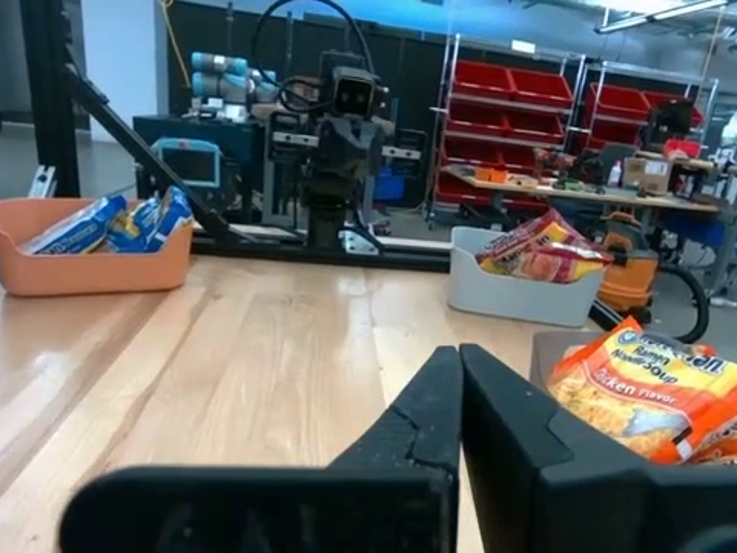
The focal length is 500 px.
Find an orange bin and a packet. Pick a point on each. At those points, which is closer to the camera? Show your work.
Orange bin: at (88, 274), depth ≈ 52.5 cm
Packet: at (657, 394), depth ≈ 31.9 cm
Compare the depths: 31.9 < 52.5
Answer: packet
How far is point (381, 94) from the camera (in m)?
0.596
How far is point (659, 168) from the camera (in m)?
3.467
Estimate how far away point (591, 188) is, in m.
3.325
